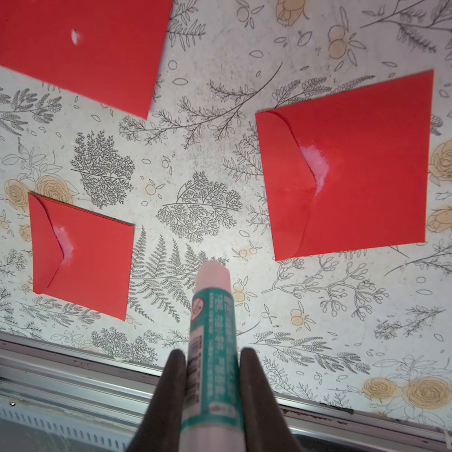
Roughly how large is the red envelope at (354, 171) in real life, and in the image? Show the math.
Actual size ≈ 11.5 cm
Opposite edges: (344, 92), (365, 248)
Size in the image = √((365 − 344)² + (248 − 92)²) = 157 px
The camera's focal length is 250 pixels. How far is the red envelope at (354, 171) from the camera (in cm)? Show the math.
Distance = focal length × actual size ÷ size in the image = 250 × 11.5 ÷ 157 = 18.3 cm
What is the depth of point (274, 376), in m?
0.284
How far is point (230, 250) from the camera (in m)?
0.234
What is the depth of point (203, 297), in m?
0.102
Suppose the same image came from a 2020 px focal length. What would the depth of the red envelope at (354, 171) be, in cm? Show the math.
Distance = focal length × actual size ÷ size in the image = 2020 × 11.5 ÷ 157 = 148.0 cm
